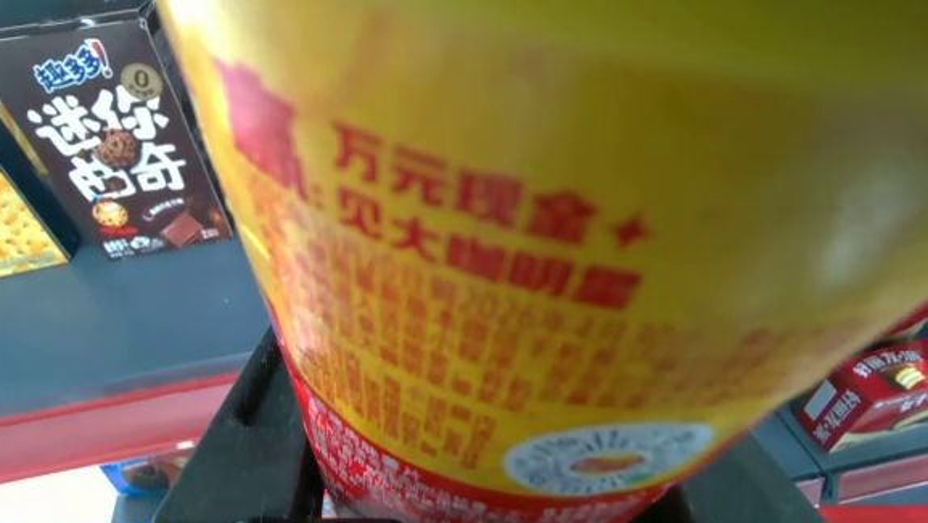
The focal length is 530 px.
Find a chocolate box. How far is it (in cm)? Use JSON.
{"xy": [76, 74], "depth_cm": 27.4}
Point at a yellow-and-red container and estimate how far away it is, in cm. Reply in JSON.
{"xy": [579, 198], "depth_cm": 3.3}
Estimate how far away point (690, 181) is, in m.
0.031
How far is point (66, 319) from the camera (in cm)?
33.1
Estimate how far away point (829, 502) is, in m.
0.632
